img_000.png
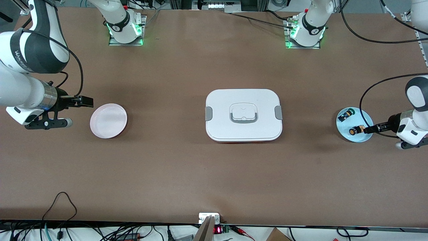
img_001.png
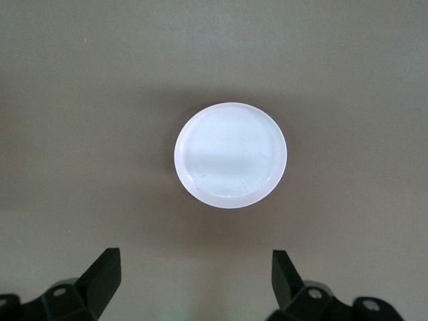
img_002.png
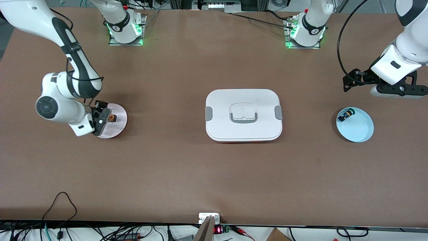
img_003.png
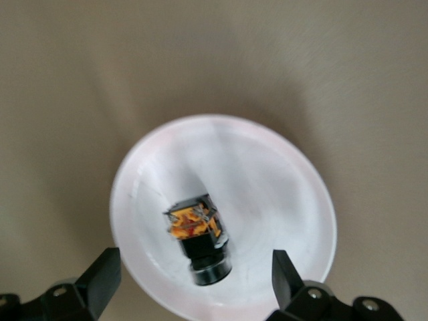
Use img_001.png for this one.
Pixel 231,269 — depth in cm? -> 52.9 centimeters
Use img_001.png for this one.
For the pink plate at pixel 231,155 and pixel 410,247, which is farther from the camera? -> pixel 410,247
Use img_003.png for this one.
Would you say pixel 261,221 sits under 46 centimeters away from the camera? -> yes
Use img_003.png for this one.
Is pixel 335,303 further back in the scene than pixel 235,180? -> no
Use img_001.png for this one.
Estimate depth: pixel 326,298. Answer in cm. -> 10.1 centimeters
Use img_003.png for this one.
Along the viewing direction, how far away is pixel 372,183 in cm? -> 19.1 centimeters
